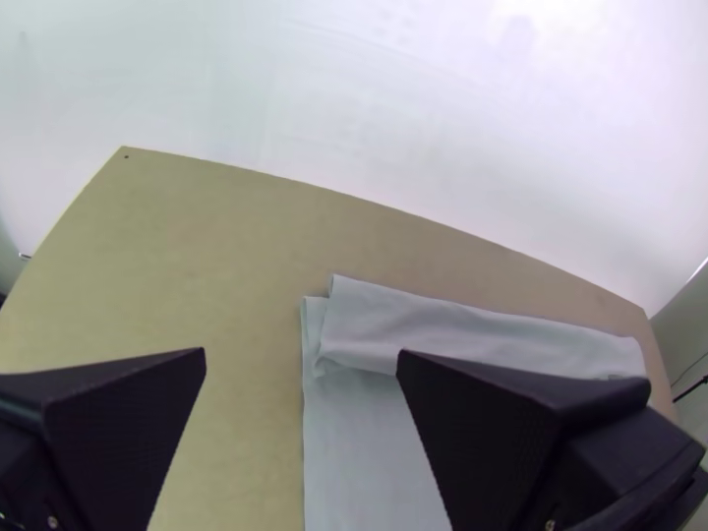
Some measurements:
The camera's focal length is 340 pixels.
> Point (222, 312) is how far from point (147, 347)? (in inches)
3.0 inches
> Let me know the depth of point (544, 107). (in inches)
15.1 inches
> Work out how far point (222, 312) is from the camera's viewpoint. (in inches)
11.4 inches
